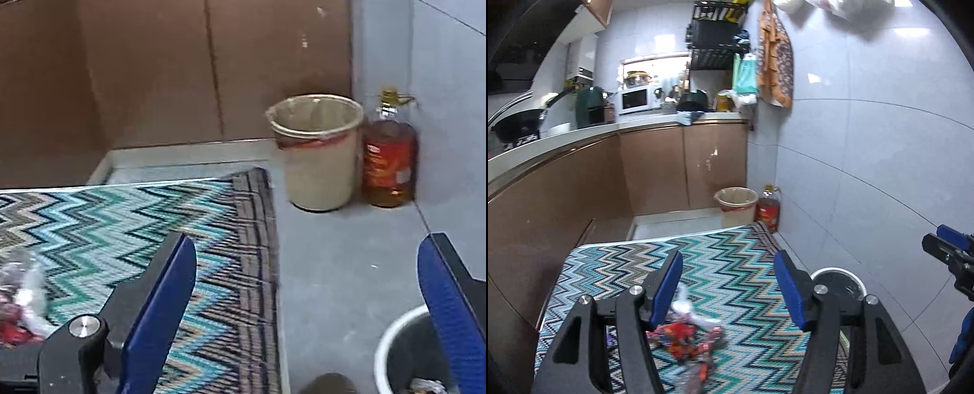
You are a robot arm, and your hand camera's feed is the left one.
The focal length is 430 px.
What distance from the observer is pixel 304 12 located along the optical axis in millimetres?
1257

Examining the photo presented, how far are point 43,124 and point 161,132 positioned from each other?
0.498m

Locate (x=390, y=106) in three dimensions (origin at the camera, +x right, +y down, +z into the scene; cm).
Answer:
(40.6, -24.7, 112.5)

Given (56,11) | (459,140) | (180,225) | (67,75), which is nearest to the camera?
(180,225)

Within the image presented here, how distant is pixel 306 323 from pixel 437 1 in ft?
2.652

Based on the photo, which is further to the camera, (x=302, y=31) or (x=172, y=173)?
(x=172, y=173)

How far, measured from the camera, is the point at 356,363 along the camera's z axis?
2.762ft

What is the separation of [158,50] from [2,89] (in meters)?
0.585

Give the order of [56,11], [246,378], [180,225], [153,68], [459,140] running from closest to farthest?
[246,378] < [180,225] < [459,140] < [56,11] < [153,68]

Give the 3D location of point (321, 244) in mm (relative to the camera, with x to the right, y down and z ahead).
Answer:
(214, 133, 1173)

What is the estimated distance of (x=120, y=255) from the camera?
489 mm

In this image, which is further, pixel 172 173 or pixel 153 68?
pixel 172 173

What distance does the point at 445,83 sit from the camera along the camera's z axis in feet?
2.946

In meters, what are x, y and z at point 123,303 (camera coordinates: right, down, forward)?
(-0.026, 0.023, 0.089)

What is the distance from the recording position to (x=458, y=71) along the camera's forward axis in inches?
31.56

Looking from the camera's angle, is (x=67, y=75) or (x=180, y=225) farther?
(x=67, y=75)

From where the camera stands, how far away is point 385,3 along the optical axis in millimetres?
1059

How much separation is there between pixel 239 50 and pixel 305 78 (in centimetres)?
23.8

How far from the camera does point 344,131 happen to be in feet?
3.642

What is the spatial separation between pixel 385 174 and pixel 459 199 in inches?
13.12

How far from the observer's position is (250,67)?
137.5cm

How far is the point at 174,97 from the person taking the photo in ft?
4.786

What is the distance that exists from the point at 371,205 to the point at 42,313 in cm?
106.9
